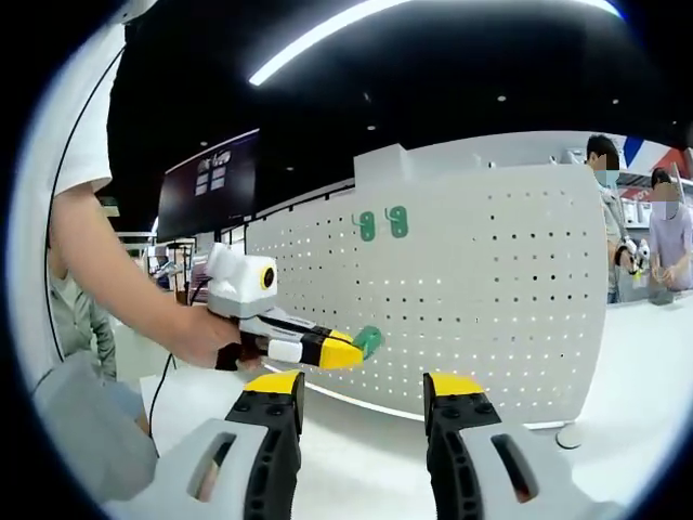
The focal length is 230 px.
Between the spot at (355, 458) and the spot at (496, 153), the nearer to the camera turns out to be the spot at (355, 458).
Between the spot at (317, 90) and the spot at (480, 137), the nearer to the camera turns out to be the spot at (317, 90).
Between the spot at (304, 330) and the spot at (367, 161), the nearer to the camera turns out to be the spot at (304, 330).
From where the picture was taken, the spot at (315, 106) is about 2.15 m away.
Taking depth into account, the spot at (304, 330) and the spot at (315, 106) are 2.74 m apart.
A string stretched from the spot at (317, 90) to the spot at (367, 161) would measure 1.29 m.
